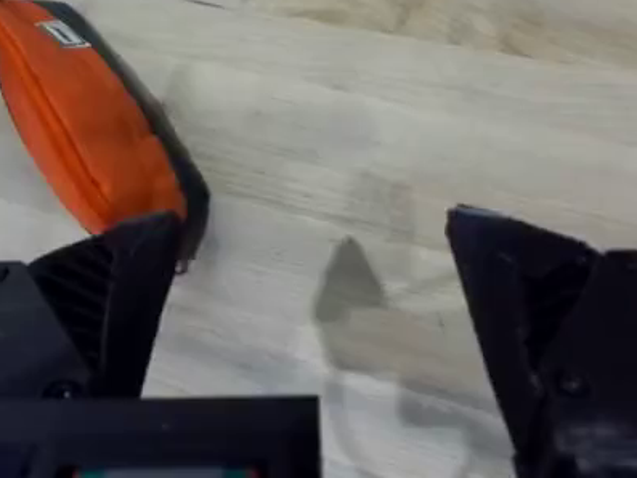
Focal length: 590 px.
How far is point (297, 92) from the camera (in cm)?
41.5
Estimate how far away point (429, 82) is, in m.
0.396
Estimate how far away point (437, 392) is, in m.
0.367
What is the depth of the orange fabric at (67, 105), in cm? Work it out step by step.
True size ≈ 7.3 cm
Edge pixels: (19, 135), (116, 75)
Size in the image = √((116 - 19)² + (135 - 75)²) = 114 px
Distance from the camera = focal length · true size / size in the image = 590 · 7.3 / 114 = 37.8 cm
